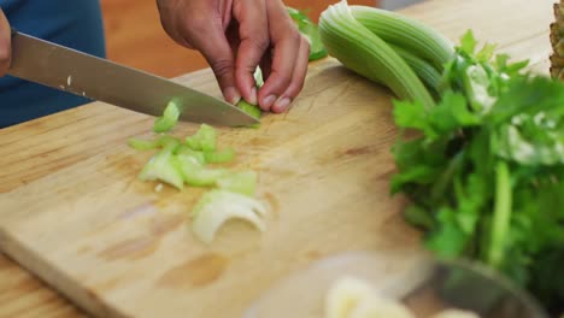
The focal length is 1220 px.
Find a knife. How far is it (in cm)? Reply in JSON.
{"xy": [116, 83], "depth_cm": 93.3}
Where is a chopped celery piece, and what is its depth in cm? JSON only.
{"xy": [224, 212], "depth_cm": 81.3}
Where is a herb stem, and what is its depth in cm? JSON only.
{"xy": [500, 213], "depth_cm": 72.2}
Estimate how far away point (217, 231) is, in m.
0.810
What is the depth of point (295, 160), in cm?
89.8
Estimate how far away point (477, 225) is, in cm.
73.8
